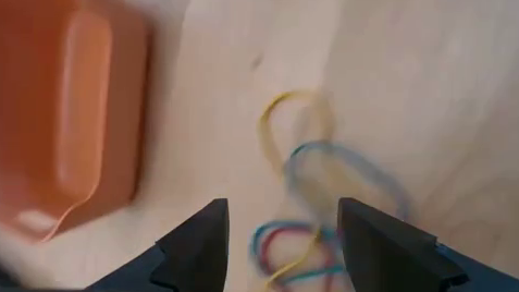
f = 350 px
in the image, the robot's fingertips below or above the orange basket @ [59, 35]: Below.
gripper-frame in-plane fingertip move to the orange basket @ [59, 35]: Left by 14.8 cm; up by 5.3 cm.
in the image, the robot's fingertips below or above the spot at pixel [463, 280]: Above.
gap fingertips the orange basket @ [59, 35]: 23.1 cm.
